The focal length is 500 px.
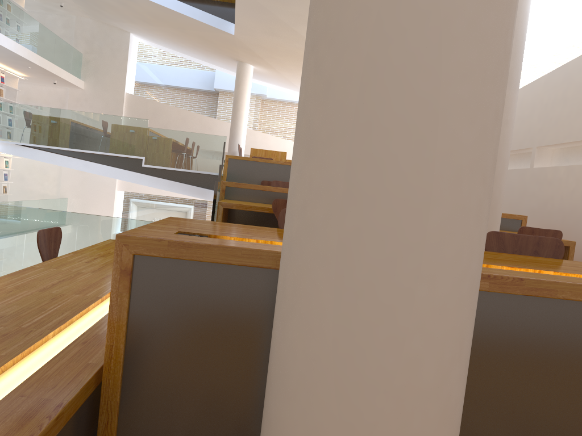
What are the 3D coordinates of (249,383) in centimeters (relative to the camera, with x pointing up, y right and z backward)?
(-45, -11, -137)

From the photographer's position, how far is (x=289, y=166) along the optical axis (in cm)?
790

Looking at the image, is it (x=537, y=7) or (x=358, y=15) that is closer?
(x=358, y=15)

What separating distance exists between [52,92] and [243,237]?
48.9 feet

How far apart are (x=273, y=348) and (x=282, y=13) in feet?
25.2

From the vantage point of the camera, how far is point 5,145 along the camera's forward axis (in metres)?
10.1

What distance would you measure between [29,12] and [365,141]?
53.5 feet

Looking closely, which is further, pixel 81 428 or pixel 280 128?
pixel 280 128

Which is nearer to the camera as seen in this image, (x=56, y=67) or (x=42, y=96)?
(x=56, y=67)

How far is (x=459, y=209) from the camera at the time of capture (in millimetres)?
917

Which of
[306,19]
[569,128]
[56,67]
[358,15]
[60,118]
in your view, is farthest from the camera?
[56,67]

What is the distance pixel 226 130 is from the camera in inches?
580

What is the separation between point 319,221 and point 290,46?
9700 millimetres

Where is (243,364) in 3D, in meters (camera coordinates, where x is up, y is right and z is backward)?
(-0.40, -0.13, -1.37)

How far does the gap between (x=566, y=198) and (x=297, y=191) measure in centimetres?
539

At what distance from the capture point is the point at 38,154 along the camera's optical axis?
10175mm

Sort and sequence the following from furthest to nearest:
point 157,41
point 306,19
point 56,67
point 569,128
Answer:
point 157,41
point 56,67
point 306,19
point 569,128

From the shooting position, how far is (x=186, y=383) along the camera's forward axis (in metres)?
1.36

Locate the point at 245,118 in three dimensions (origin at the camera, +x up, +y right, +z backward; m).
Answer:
(2.55, -1.18, -12.95)

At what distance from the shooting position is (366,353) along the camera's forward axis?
911mm

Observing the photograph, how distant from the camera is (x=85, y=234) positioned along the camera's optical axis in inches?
158

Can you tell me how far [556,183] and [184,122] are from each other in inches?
436

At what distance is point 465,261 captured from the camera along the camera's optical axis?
3.10 ft
